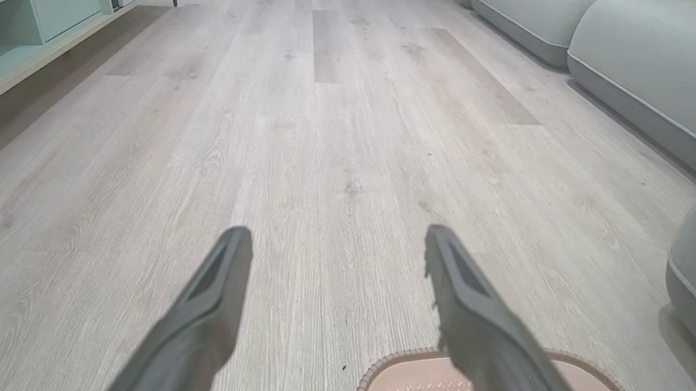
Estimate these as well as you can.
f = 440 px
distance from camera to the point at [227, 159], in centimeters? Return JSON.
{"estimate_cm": 113.5}
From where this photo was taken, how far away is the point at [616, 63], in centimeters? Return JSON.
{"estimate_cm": 147.4}
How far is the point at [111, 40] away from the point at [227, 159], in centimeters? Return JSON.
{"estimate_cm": 122.2}
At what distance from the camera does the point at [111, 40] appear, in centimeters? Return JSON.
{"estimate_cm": 190.9}
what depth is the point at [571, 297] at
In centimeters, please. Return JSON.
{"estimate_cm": 80.2}
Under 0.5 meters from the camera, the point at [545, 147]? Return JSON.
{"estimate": false}
